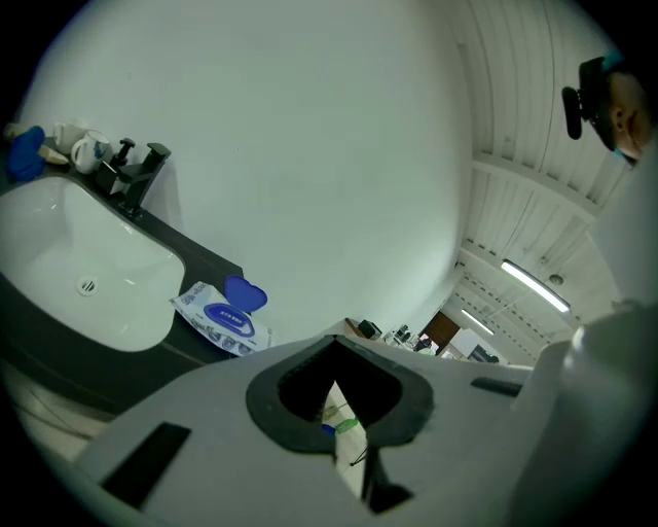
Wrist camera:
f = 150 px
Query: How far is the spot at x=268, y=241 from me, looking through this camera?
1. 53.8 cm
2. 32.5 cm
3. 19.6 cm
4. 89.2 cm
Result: 1. 53.8 cm
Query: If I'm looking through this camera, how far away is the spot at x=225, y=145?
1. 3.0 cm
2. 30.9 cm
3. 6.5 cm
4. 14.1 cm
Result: 2. 30.9 cm
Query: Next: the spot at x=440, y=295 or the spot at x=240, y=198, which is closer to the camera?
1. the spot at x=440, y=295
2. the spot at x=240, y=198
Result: 2. the spot at x=240, y=198
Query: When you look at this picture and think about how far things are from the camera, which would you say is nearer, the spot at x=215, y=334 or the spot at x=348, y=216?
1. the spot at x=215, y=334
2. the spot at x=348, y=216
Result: 1. the spot at x=215, y=334
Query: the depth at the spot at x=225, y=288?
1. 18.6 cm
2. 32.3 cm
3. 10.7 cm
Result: 2. 32.3 cm
